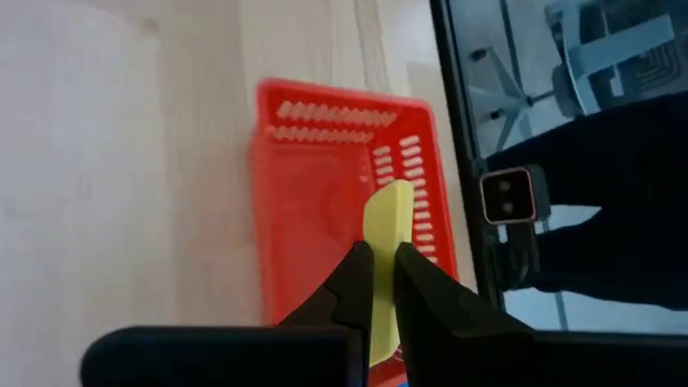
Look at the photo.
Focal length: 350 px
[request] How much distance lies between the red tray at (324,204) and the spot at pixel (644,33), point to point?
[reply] 147.4 cm
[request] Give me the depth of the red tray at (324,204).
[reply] 23.7 cm
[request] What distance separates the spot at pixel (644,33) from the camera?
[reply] 115.5 cm
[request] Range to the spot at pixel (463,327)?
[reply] 5.8 cm
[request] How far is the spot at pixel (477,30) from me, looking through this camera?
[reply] 194.4 cm
